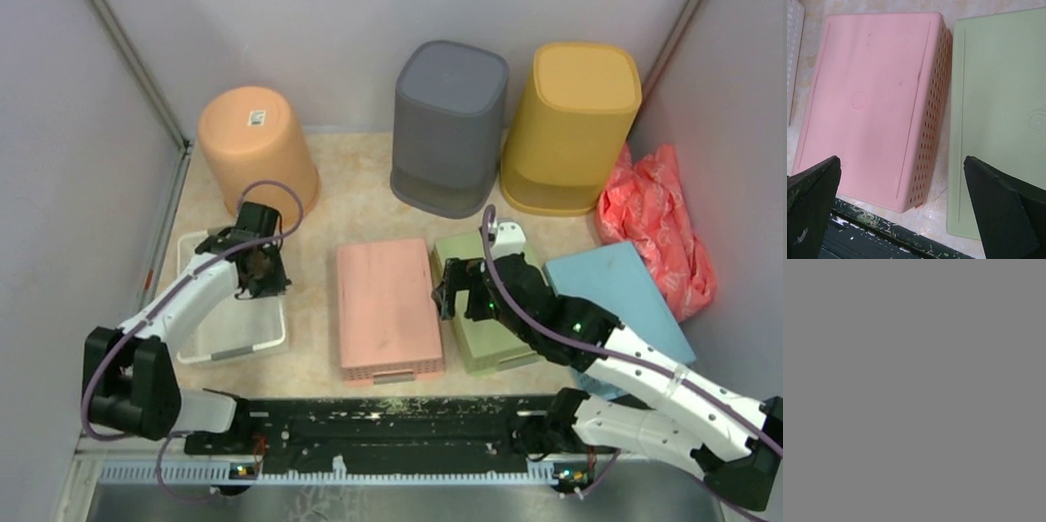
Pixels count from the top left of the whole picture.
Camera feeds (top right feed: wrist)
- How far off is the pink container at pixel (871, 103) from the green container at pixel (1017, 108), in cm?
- Approx. 18.0 centimetres
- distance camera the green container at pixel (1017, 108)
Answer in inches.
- Approx. 9.2 inches
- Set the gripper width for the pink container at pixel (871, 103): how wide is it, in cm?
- Approx. 21.2 centimetres
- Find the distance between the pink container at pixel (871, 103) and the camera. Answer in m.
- Approx. 0.290 metres
